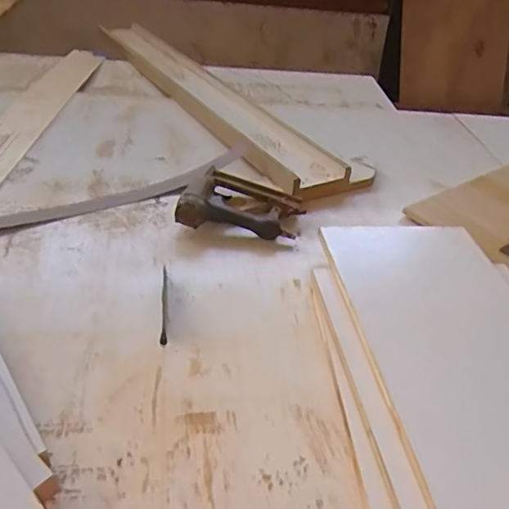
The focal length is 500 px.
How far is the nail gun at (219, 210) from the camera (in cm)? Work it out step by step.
Opposite edges: (179, 196), (296, 237)
True size ≈ 24.3 cm
Size in pixels = √((296 - 179)² + (237 - 196)²) = 124 px
Distance = focal length · true size / size in pixels = 500 · 24.3 / 124 = 98.0 cm
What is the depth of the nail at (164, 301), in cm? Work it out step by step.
Opposite edges: (165, 266), (163, 346)
True size ≈ 12.9 cm
Size in pixels = √((165 - 163)² + (346 - 266)²) = 80 px
Distance = focal length · true size / size in pixels = 500 · 12.9 / 80 = 80.6 cm
